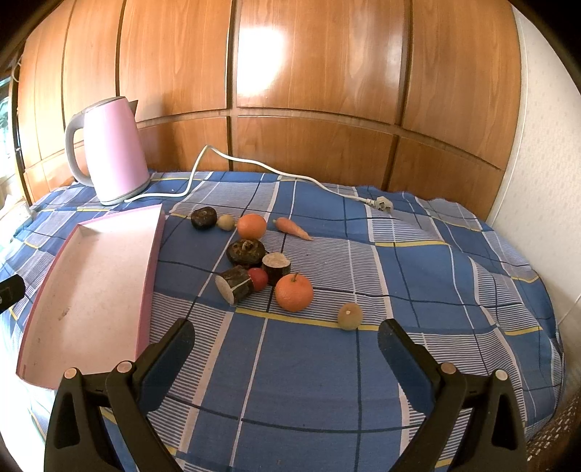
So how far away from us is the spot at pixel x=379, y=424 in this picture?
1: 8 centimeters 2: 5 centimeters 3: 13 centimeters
3
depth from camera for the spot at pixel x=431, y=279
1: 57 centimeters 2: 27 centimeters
2
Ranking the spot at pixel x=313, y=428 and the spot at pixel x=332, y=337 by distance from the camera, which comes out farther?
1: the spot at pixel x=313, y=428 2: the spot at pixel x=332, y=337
2
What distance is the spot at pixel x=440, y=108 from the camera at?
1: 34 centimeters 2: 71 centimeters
1
